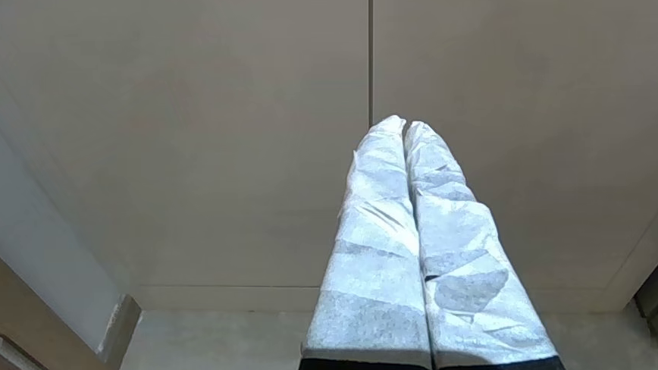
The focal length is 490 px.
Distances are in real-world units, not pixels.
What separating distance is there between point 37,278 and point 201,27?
0.466m

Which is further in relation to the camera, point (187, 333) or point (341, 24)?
point (187, 333)

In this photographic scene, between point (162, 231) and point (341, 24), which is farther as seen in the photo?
point (162, 231)

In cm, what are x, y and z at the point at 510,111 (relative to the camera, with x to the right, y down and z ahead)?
(22.3, -9.0, 59.1)

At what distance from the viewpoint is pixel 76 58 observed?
0.562 m

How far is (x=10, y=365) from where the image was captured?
2.295 ft

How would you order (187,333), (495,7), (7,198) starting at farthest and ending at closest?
(187,333)
(7,198)
(495,7)

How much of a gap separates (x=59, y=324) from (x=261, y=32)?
1.886ft

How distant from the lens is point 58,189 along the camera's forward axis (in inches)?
29.36

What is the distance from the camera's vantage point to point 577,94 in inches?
22.19

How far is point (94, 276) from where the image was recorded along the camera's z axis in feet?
2.940

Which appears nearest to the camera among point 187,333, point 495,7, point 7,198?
point 495,7

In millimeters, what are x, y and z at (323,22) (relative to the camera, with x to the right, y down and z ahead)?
(-5, -169, 509)

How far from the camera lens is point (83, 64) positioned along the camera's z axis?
56.9cm

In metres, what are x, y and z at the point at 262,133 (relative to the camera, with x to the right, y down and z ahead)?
(-0.084, -0.066, 0.641)

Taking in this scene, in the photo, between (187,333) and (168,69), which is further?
(187,333)

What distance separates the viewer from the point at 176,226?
807mm

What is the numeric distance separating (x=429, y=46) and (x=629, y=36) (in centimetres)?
21.3

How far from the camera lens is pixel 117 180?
0.725m

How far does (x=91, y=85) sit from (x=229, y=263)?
0.406m

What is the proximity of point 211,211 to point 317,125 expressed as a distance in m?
0.251

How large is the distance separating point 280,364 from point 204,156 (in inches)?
20.30

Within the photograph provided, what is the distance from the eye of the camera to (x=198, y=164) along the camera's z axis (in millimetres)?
691
